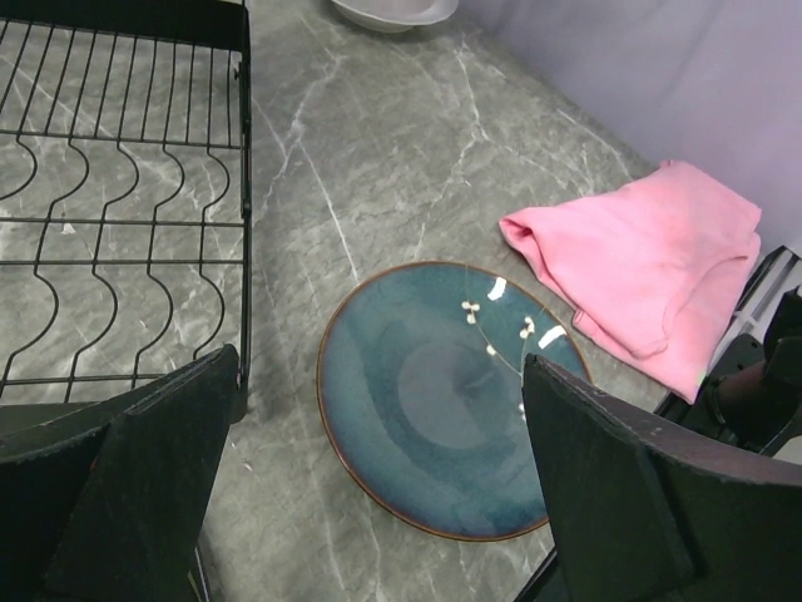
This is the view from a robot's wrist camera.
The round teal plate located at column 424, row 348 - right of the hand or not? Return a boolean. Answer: true
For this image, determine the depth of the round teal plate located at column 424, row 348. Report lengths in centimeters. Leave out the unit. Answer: 39.0
